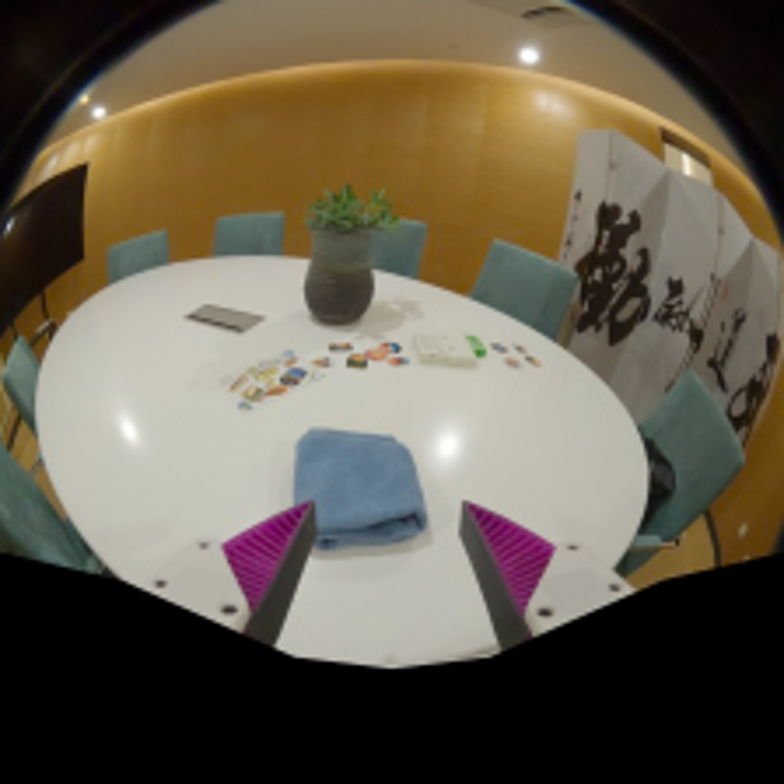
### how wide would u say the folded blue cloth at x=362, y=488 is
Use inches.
6.5 inches.

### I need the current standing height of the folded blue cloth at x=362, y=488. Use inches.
2.5 inches.

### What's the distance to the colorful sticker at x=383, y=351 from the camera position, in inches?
30.5 inches.

